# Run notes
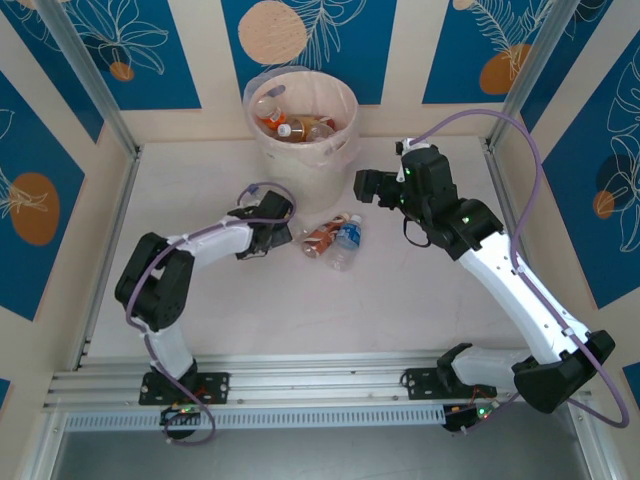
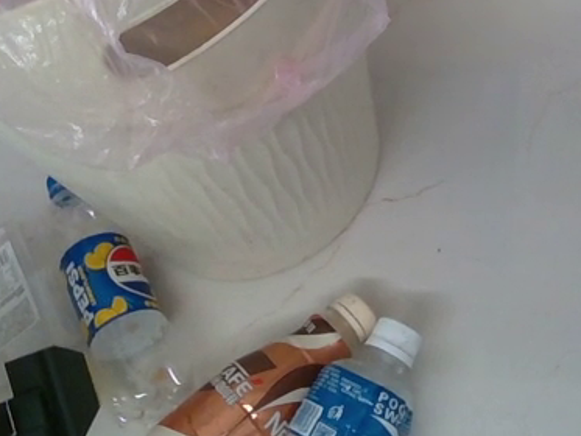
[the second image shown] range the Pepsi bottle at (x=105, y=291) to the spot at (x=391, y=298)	20.2 cm.
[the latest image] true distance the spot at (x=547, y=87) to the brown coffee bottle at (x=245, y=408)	33.4 cm.
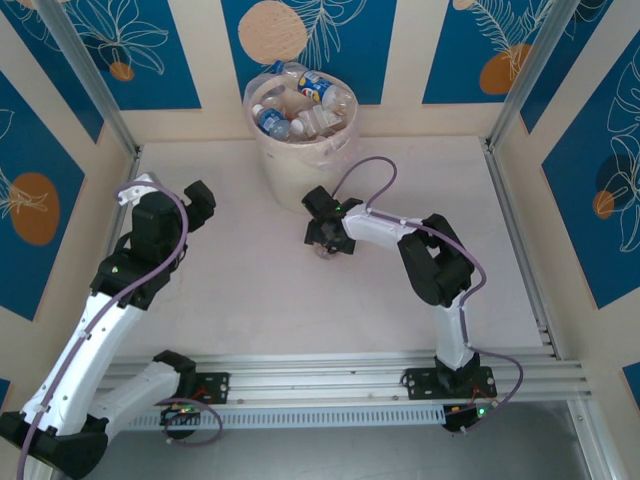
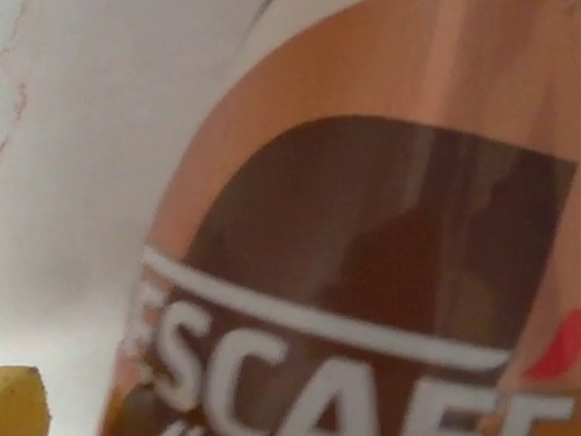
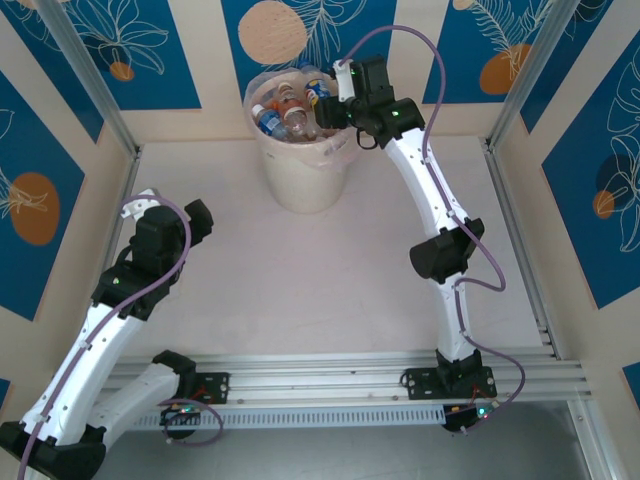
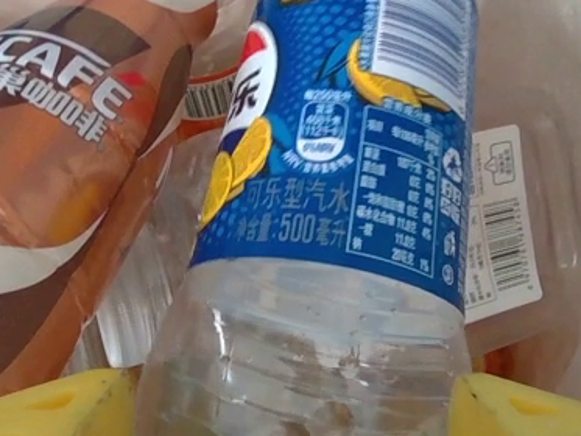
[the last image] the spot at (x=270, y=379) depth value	10.3 cm.
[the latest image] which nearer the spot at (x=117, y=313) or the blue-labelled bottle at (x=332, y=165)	The blue-labelled bottle at (x=332, y=165).
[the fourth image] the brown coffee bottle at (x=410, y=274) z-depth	6.1 cm.
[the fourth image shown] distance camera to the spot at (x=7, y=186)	11.1 cm.
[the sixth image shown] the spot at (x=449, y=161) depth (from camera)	12.4 cm.
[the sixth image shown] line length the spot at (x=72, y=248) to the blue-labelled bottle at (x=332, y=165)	5.7 cm.
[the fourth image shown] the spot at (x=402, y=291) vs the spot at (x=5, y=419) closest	The spot at (x=402, y=291).
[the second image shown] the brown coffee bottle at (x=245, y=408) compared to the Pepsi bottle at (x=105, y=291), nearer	The brown coffee bottle.
